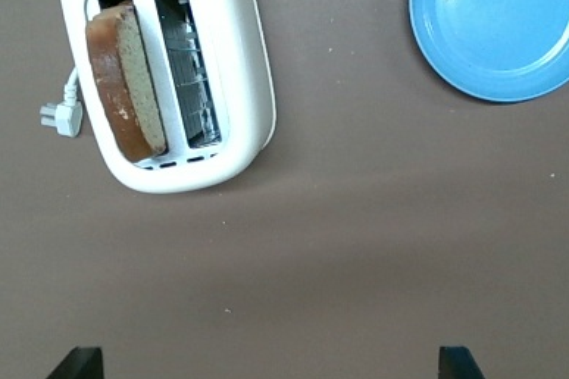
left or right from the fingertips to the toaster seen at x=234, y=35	Left.
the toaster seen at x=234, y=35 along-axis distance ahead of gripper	27.6 cm.
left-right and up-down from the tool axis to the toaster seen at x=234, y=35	4.6 cm left / 12.0 cm up.
